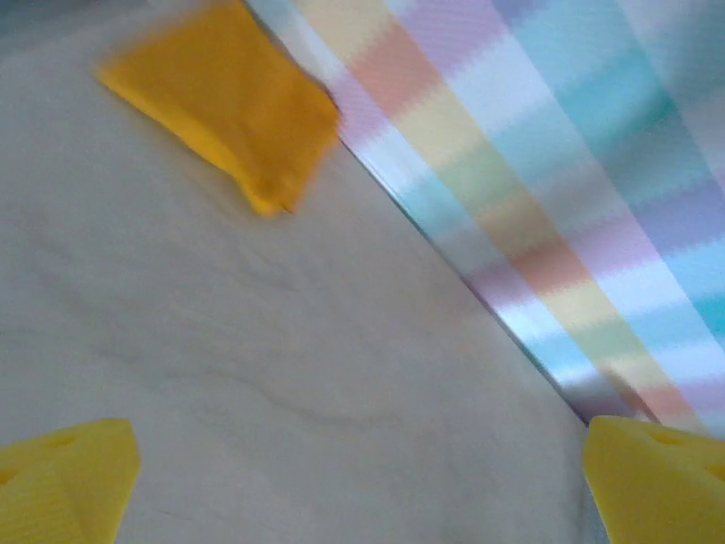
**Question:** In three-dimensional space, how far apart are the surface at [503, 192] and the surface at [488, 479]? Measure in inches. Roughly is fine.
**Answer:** ~15 in

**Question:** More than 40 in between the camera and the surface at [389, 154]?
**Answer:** no

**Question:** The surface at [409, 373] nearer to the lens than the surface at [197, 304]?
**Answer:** no

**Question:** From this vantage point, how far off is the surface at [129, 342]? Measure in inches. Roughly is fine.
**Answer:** ~14 in

